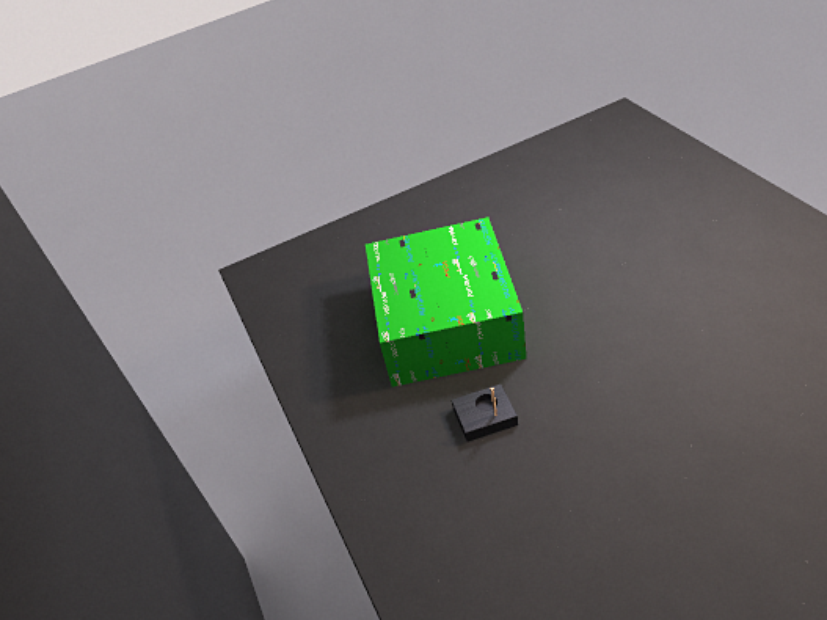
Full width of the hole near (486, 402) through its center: 3.1 centimeters
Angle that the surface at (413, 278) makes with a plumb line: 90 deg
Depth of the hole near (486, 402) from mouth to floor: 1.3 centimeters
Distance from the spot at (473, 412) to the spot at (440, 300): 17.4 centimeters
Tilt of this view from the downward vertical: 47 deg
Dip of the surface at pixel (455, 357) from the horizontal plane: 90 deg
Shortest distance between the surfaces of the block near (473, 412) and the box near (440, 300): 5.5 centimeters
